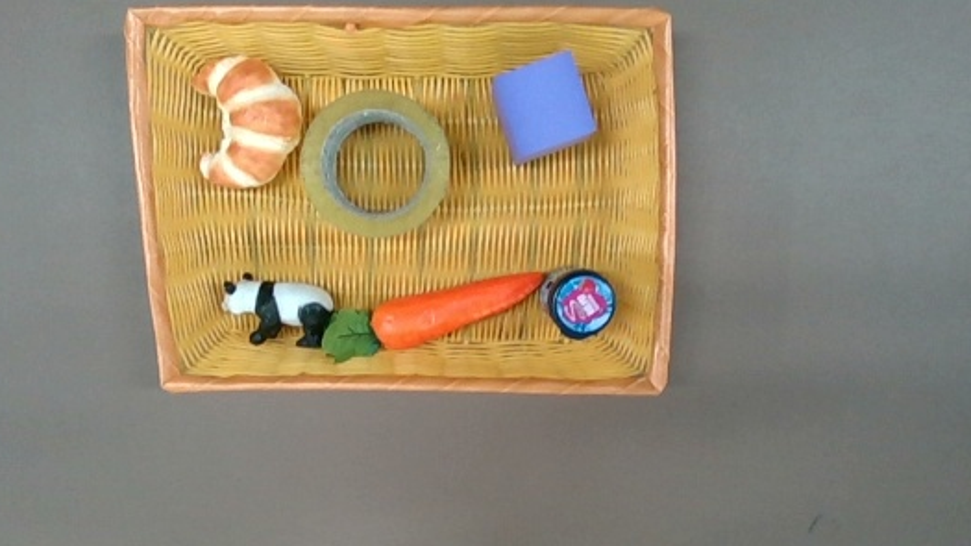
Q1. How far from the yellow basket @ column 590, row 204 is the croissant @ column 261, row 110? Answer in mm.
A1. 269

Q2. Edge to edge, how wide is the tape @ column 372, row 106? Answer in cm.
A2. 11.3

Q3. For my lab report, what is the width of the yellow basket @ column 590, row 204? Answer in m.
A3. 0.278

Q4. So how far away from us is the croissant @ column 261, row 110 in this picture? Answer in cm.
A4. 53.4

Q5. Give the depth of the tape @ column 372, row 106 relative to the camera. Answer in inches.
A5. 21.3

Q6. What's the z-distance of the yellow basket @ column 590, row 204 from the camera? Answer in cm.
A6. 59.0

